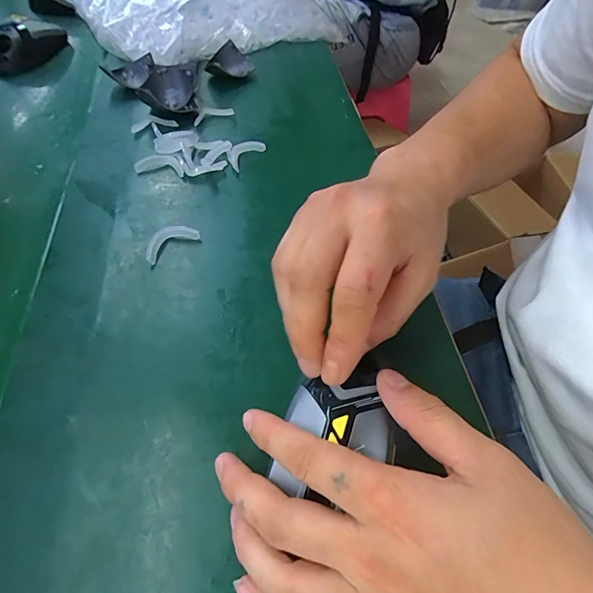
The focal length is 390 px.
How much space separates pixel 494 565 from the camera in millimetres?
143

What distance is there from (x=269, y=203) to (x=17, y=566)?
0.297 m

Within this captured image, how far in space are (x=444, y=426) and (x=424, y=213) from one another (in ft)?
0.381

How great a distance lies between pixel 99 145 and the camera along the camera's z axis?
1.292 ft

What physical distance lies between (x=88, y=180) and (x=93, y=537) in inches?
11.60

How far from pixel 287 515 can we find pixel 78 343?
186mm

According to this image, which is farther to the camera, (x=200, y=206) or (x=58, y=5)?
(x=58, y=5)

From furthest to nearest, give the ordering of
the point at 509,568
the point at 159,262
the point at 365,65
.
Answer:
the point at 365,65
the point at 159,262
the point at 509,568

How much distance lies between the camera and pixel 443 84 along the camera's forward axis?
187.3cm

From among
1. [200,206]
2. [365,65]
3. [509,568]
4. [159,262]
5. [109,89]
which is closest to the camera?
[509,568]

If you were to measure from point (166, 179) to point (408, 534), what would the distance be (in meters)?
0.337

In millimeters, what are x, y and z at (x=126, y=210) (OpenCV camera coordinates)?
(-148, -75, 338)

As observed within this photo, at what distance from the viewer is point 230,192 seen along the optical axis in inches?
14.13

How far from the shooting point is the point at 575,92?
304 millimetres

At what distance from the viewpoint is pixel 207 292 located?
0.969 ft

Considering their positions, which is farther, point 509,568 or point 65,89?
point 65,89

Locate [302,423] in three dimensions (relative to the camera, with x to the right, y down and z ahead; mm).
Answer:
(3, 69, 210)

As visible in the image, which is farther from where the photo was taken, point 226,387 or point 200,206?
point 200,206

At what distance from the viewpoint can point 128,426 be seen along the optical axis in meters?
0.236

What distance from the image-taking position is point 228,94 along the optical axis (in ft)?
1.468

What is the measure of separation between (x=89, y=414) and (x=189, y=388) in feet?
0.200

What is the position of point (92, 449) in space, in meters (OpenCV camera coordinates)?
(-0.120, 0.090, 0.228)

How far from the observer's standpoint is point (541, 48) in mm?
318
